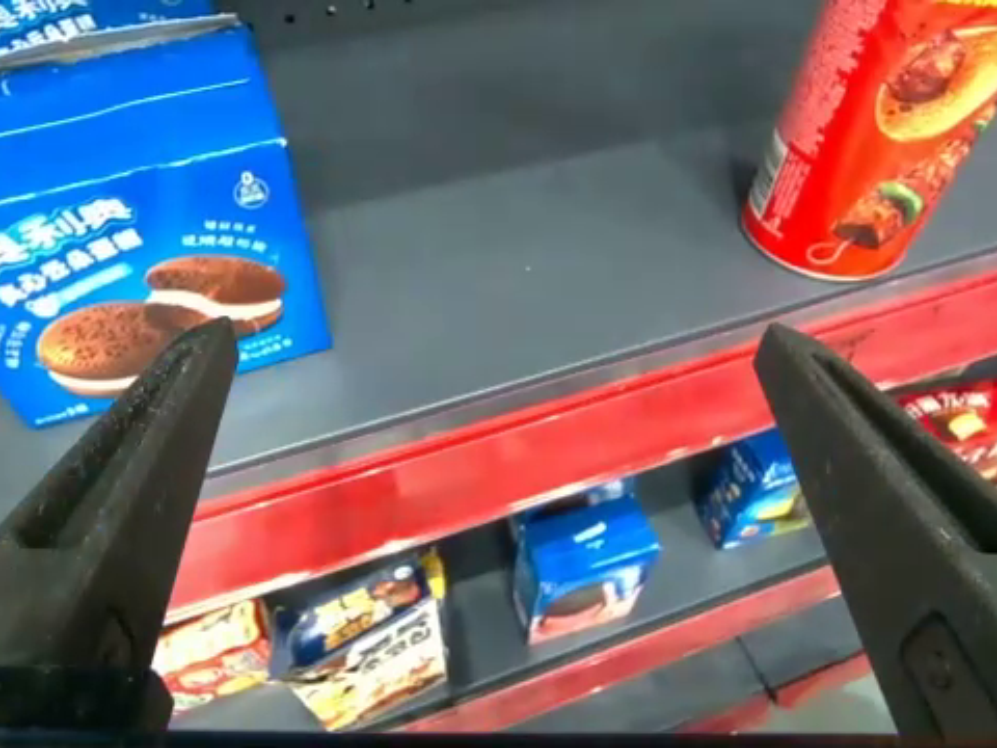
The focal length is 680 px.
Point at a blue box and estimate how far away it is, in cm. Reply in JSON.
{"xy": [90, 229], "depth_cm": 19.0}
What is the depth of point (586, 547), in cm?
50.3
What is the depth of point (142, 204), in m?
0.190
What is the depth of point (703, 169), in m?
0.320
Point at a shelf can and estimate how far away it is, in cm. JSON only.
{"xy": [877, 125], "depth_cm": 22.5}
